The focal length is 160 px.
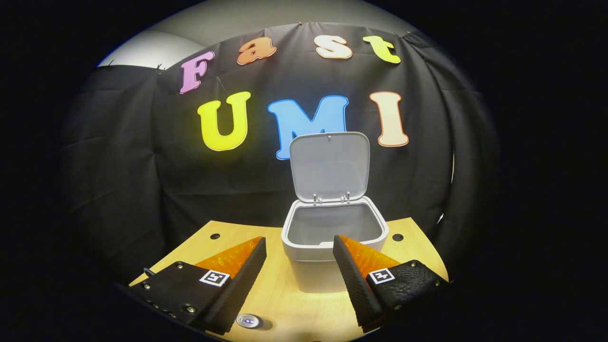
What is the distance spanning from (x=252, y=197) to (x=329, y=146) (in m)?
0.48

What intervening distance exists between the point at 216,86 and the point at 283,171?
1.831 ft

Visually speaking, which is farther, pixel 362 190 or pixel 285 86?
pixel 285 86

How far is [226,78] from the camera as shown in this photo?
0.49 m

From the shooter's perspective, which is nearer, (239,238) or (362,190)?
(362,190)

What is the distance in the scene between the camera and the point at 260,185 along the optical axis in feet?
2.11

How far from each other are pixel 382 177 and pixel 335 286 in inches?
21.51

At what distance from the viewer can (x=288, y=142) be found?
0.59m

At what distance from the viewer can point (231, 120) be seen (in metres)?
0.55

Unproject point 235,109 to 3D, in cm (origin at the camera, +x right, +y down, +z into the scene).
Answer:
(-27.9, -30.8, 53.5)

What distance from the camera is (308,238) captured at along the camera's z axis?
1.338 feet

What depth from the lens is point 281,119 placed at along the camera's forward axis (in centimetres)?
56.7

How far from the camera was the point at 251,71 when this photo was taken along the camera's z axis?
50.0 centimetres

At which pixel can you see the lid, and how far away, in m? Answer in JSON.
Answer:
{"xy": [329, 166], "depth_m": 0.352}

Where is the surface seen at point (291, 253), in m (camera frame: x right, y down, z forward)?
(-0.017, 0.155, 0.225)

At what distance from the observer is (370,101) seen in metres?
0.54

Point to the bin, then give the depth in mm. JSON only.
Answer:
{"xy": [329, 258], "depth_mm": 212}

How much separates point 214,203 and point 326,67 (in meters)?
0.92
